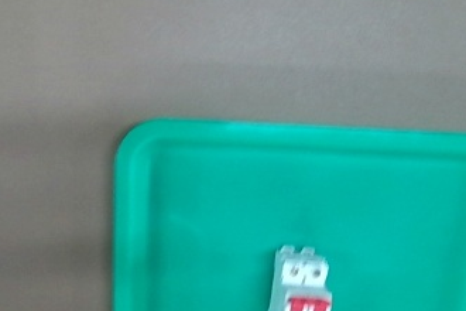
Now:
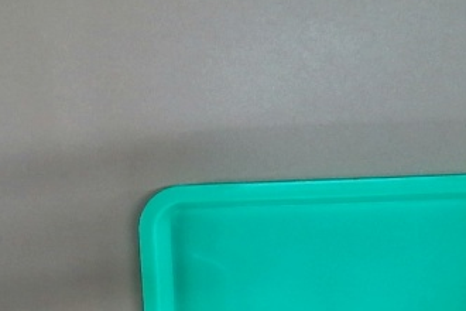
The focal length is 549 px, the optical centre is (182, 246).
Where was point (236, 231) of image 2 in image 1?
[217, 175]
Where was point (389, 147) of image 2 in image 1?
[384, 100]
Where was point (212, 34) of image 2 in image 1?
out of view
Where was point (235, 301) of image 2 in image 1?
[209, 250]
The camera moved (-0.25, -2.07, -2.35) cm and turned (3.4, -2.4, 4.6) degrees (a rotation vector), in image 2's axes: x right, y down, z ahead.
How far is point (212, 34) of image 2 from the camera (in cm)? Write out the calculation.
In image 1: out of view, so can't triangulate
Depth by eye ≈ 43.7 cm
